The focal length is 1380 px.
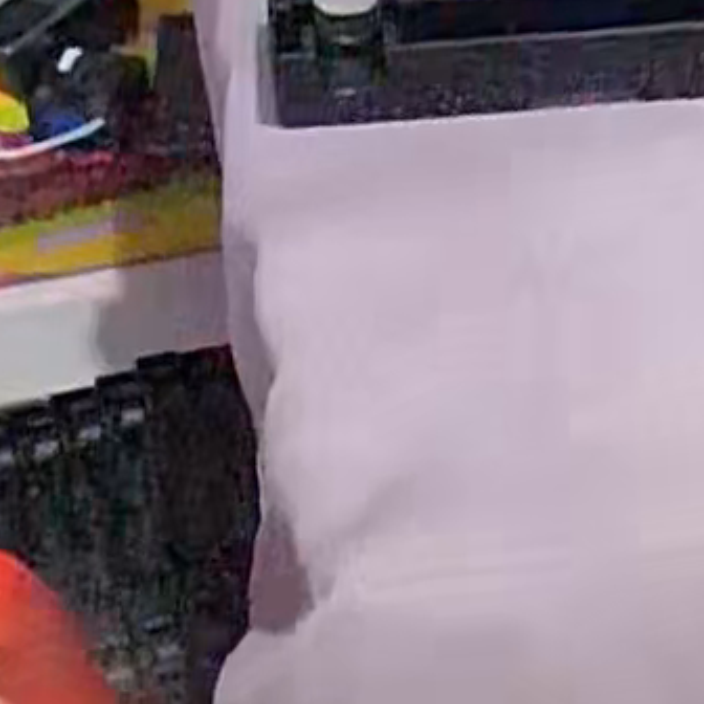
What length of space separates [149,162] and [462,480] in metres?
0.772

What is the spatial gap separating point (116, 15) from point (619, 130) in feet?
2.459

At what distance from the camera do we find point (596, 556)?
1.115 feet

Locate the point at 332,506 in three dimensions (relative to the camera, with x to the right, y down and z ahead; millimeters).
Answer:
(-5, 39, 348)

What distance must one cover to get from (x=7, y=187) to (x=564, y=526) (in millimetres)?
820

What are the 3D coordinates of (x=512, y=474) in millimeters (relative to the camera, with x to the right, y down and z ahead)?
(41, 31, 349)

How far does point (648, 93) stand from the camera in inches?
17.53

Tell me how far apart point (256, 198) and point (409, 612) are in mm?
159

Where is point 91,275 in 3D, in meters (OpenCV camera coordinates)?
(-0.216, -0.063, 1.164)

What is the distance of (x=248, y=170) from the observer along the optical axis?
0.447 metres

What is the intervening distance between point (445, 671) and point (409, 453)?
0.056 meters

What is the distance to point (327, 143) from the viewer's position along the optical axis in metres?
0.445

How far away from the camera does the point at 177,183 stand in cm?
109.6

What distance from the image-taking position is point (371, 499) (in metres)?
0.347

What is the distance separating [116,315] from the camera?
1.184 meters

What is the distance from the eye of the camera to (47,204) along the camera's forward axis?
3.619ft

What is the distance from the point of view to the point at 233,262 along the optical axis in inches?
17.37
